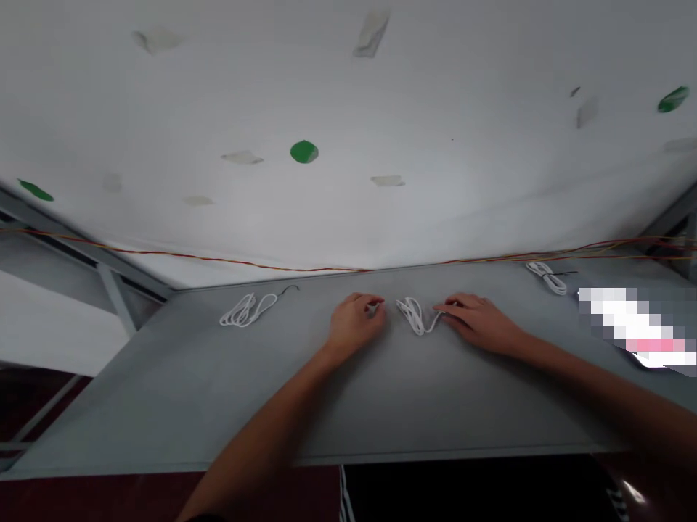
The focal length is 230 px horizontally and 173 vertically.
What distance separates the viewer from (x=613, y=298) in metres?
0.43

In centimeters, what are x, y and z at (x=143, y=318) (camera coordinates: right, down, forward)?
(-47.8, 18.0, 63.0)

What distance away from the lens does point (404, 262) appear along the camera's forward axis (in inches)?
21.07

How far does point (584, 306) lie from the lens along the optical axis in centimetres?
34.6

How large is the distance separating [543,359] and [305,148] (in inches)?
19.42

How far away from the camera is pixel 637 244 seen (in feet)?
1.42

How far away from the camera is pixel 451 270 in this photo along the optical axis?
0.52m

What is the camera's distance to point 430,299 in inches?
17.82

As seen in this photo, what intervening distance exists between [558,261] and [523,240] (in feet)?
0.30

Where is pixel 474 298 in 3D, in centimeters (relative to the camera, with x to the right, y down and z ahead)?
(21.4, 8.4, 36.7)

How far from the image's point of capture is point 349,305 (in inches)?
14.81

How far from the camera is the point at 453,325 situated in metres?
0.37

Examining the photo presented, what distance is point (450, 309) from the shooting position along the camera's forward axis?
36.7 cm

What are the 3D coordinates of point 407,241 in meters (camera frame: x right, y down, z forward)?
(0.132, -0.057, 0.496)
